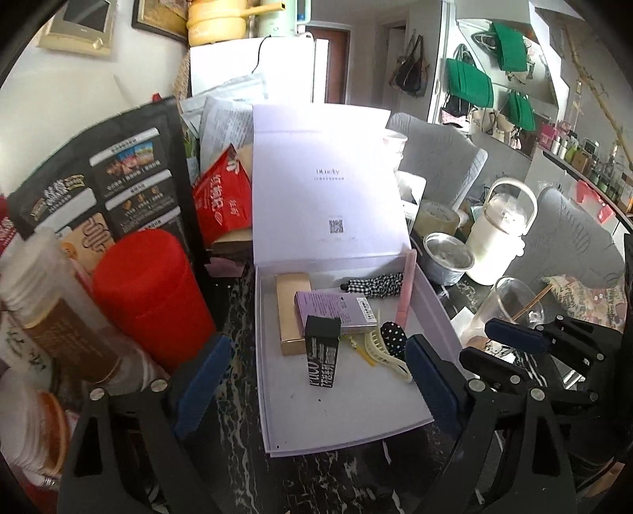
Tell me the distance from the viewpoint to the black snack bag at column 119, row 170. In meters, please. Its depth is about 0.180 m.
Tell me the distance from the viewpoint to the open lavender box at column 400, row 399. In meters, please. 0.236 m or so.
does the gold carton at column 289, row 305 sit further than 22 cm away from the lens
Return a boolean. True
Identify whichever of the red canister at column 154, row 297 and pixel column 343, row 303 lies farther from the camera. Pixel column 343, row 303, it's more distant.
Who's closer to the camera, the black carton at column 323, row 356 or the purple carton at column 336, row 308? The black carton.
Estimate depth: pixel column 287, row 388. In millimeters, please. Somewhere near 244 mm.
